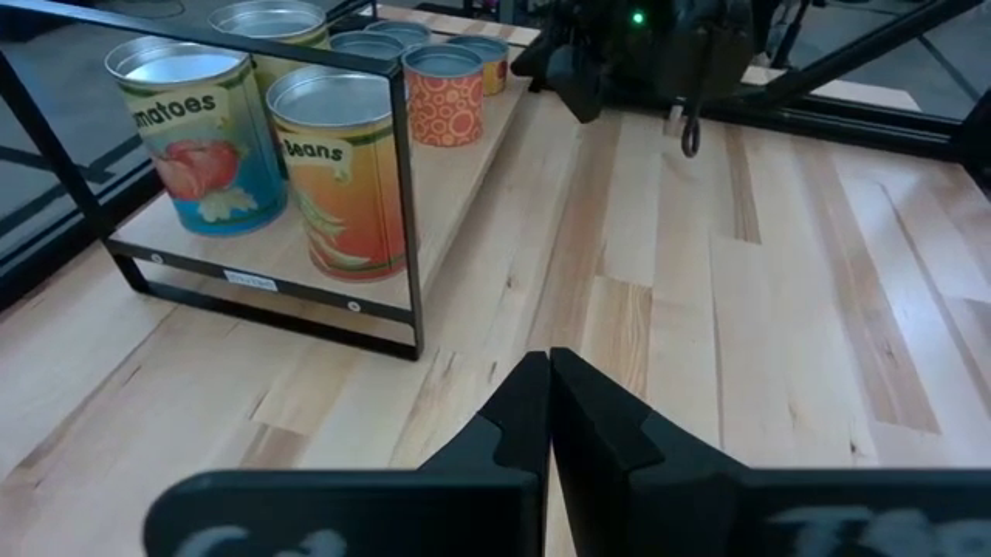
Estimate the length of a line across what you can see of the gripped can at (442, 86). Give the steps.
Actual span ≈ 8.4 cm
Endpoints: (442, 44), (442, 146)
Apparent span = 146 - 44 = 102 px
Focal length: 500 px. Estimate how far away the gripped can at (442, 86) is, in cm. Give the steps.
Depth = focal length * actual span / apparent span = 500 * 8.4 / 102 = 41.2 cm
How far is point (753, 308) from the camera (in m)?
0.369
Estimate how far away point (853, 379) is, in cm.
32.9
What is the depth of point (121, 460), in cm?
25.8
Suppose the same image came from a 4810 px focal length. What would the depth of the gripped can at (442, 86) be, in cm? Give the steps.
Depth = focal length * actual span / apparent span = 4810 * 8.4 / 102 = 396.1 cm
